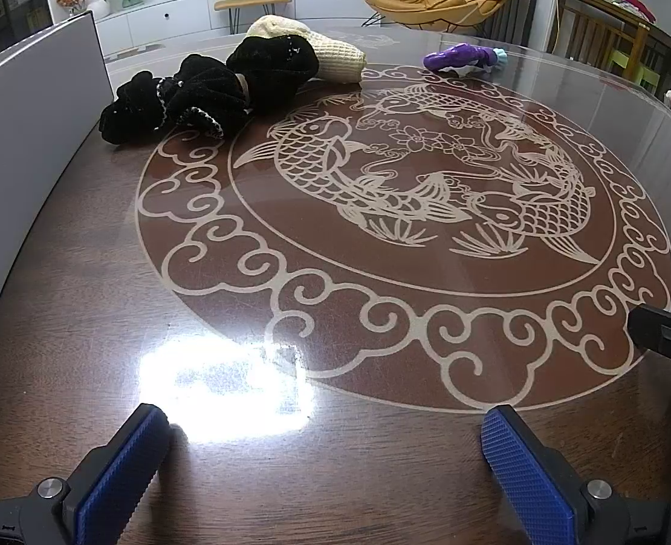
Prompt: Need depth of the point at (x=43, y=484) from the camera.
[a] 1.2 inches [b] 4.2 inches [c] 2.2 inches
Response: [c]

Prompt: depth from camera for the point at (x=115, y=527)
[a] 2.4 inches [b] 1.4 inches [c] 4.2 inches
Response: [a]

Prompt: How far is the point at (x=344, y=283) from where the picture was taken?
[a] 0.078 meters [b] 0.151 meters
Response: [b]

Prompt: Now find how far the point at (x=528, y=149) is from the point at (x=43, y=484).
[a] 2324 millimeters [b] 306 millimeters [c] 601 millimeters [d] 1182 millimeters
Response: [b]

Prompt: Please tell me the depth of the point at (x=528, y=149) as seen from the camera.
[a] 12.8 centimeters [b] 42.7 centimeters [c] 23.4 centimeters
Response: [c]

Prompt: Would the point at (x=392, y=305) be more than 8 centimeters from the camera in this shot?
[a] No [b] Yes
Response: [b]

